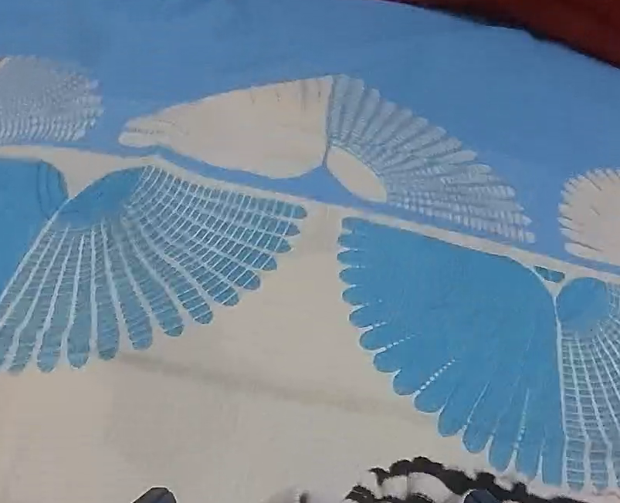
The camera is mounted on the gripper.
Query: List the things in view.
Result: patterned fabric, dark red material, black and white item, gripper tips
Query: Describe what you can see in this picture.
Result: A blue and cream fabric with feathery fan shapes fills most of the view, with something dark red at the top right corner, a black and white item at the bottom, and your dark gripper tips at the lower edge.
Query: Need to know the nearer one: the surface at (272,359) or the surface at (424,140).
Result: The surface at (272,359).
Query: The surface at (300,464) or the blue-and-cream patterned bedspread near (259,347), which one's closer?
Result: The surface at (300,464).
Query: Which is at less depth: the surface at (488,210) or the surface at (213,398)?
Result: The surface at (213,398).
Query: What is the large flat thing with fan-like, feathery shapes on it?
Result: a patterned fabric
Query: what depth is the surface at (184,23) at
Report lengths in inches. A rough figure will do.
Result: Roughly 20 inches.
